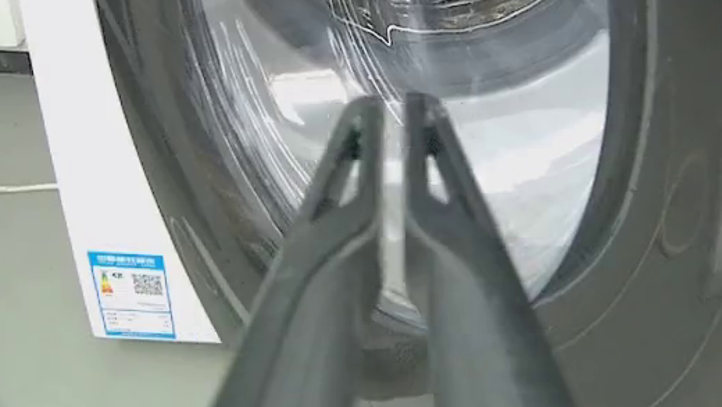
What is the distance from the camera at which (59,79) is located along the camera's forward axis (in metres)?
0.518

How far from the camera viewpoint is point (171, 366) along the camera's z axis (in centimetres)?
71.1

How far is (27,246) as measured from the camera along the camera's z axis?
840 mm

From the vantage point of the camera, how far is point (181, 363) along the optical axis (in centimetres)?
71.4
